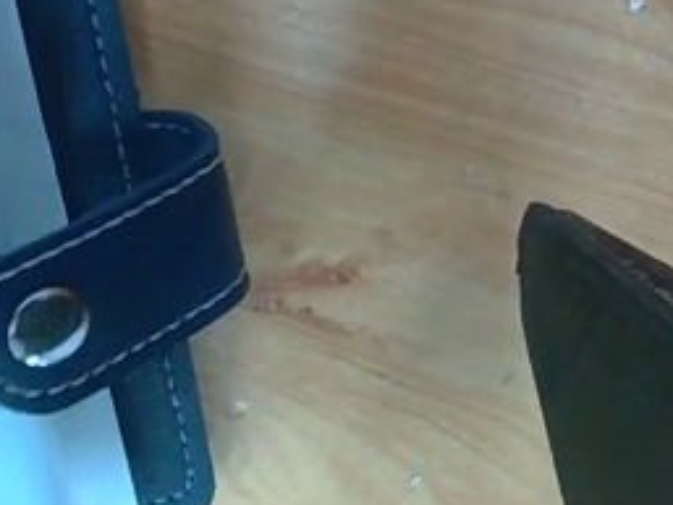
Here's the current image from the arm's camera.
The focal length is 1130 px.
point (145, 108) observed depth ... 152 mm.
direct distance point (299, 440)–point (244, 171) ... 45 mm.
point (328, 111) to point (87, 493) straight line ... 67 mm.
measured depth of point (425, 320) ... 173 mm.
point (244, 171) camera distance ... 158 mm.
